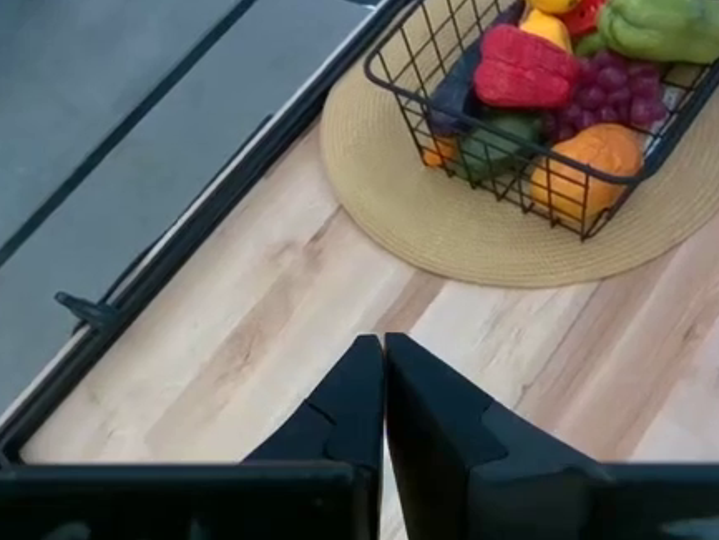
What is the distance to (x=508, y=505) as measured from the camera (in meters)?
0.049

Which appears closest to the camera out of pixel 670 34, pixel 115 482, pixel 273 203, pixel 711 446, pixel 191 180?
pixel 115 482

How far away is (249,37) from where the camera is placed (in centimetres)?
199.6

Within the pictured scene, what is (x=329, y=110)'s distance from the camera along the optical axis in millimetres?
565

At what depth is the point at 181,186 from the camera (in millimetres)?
1744

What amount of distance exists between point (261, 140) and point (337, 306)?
204 mm

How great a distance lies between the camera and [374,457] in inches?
2.43

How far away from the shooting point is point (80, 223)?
5.854ft

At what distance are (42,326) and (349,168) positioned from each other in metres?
1.505

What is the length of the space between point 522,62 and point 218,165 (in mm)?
1468

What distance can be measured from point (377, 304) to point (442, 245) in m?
0.076

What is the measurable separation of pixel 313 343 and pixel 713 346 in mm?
296

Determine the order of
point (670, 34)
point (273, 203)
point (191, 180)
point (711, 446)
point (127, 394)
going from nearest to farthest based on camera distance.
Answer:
1. point (711, 446)
2. point (670, 34)
3. point (127, 394)
4. point (273, 203)
5. point (191, 180)

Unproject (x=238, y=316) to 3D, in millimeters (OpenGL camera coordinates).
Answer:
(-111, -42, -486)

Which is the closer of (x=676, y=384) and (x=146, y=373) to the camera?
(x=676, y=384)

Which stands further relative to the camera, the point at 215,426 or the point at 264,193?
the point at 264,193

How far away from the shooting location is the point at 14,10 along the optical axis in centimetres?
247.8

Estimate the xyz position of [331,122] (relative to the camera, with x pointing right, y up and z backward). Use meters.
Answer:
(-0.030, 0.154, -0.558)

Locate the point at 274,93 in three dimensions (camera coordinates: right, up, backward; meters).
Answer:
(-0.293, 0.605, -1.826)

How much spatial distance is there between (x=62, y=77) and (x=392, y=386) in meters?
2.566

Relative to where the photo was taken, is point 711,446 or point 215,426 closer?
point 711,446

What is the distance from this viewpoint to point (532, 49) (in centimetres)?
41.1

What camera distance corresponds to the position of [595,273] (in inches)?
16.90
